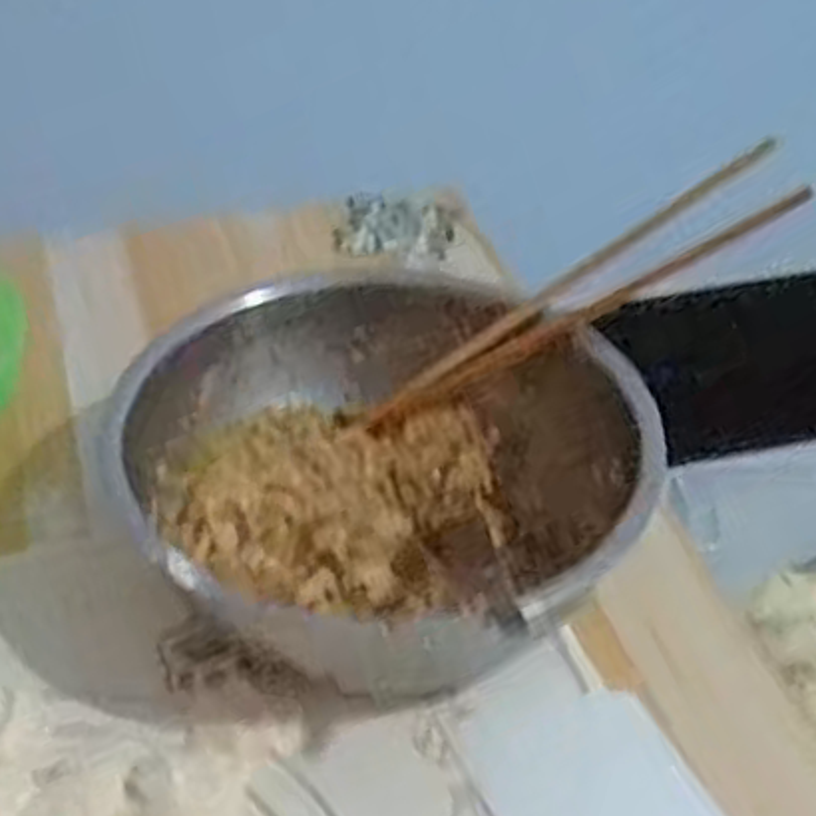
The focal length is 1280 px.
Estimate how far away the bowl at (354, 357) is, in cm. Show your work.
Opposite edges: (102, 460), (666, 460)
True span: about 25.2 cm
Apparent span = 666 - 102 = 564 px
Depth = focal length * true span / apparent span = 1280 * 25.2 / 564 = 57.2 cm
